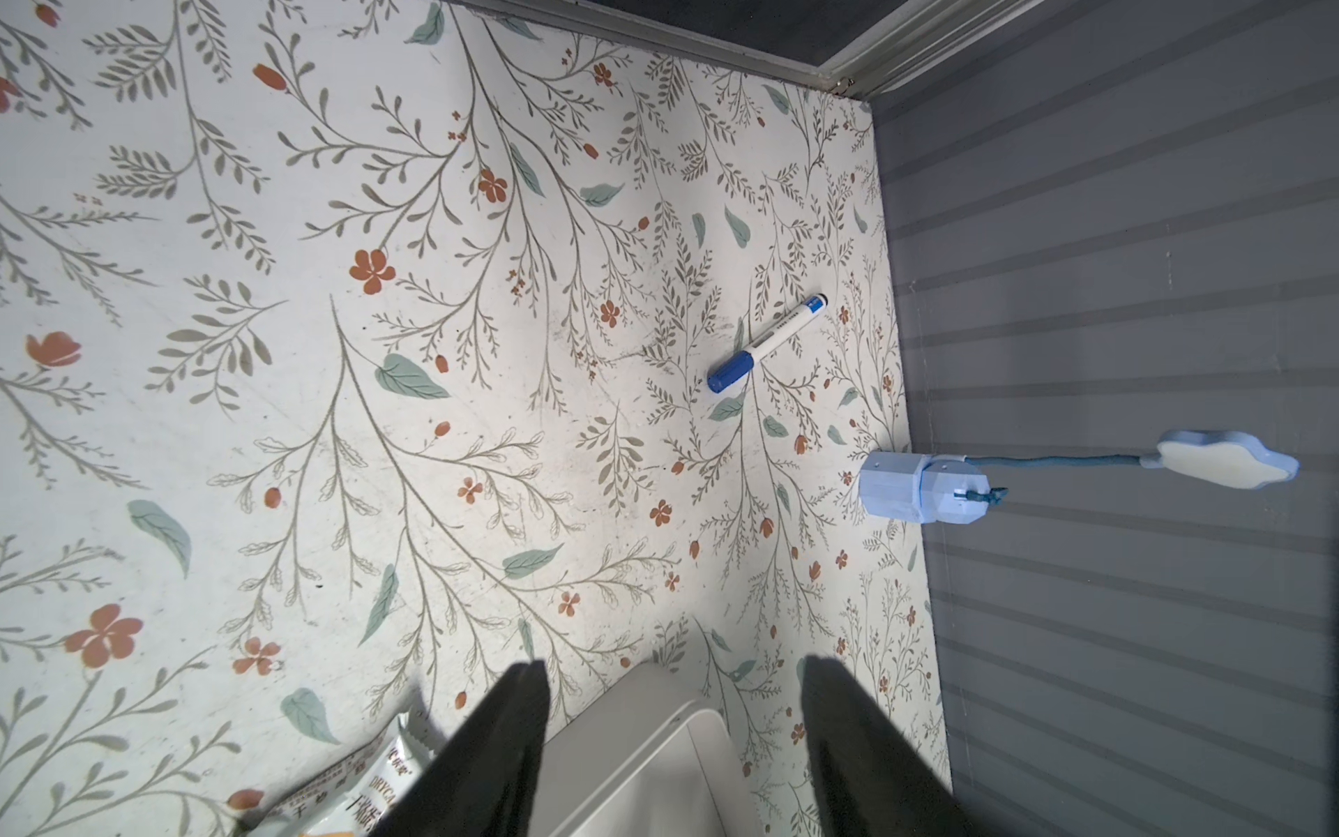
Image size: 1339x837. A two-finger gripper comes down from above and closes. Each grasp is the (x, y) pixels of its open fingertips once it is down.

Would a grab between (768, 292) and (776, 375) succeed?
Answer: Yes

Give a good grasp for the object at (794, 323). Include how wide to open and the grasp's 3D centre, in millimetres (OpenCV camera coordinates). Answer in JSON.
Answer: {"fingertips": [[759, 317], [775, 359]], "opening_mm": 35, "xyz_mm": [79, -59, 372]}

